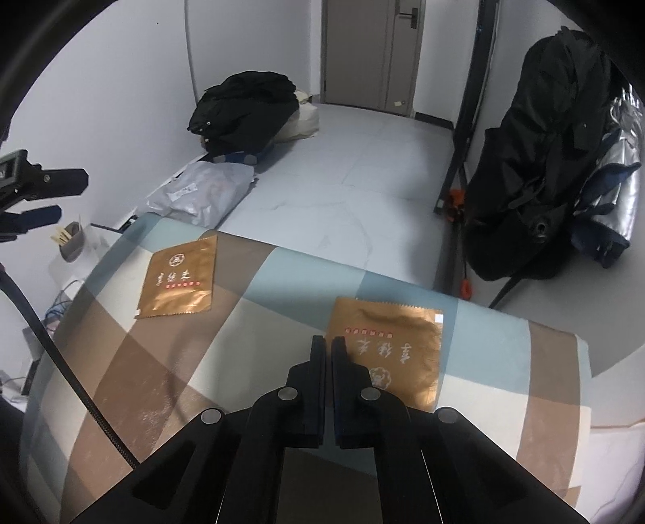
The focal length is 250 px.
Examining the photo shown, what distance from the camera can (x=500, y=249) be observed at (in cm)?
26.8

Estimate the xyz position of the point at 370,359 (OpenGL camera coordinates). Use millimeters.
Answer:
(20, -40, -117)

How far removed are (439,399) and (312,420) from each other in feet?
0.247

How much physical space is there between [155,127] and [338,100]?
1720mm

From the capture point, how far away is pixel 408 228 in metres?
0.805

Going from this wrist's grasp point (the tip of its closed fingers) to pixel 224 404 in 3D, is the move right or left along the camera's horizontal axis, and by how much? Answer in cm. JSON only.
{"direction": "left", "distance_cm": 5.3}

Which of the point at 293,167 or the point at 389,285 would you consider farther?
the point at 293,167

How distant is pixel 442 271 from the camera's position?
26.58 inches

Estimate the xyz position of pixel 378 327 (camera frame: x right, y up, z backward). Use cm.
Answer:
(2.6, -2.5, -12.8)

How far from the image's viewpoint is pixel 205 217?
2.313 ft

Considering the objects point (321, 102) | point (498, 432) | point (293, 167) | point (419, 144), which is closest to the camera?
point (498, 432)

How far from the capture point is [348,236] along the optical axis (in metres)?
0.771

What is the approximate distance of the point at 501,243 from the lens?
0.858ft

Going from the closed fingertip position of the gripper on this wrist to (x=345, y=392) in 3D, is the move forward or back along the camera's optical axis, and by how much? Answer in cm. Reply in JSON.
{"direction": "back", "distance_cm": 5.1}

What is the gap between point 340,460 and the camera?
3.59 inches

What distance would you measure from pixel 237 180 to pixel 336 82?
1.666m

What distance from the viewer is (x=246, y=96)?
2.359 ft

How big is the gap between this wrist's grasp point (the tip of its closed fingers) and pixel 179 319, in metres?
0.093

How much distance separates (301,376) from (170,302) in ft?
0.344

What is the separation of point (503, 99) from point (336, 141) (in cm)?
94.4

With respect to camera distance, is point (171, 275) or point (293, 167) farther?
point (293, 167)

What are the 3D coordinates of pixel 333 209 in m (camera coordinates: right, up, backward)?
(0.016, 0.246, -0.853)

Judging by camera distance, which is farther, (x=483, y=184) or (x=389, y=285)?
(x=483, y=184)

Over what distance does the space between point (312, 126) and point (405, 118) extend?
990 mm

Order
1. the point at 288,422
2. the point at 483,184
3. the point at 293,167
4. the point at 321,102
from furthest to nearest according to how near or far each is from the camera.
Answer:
the point at 321,102, the point at 293,167, the point at 483,184, the point at 288,422

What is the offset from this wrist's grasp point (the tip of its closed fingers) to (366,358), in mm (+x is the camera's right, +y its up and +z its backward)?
(18, -3, 11)

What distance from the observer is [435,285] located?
0.656 metres
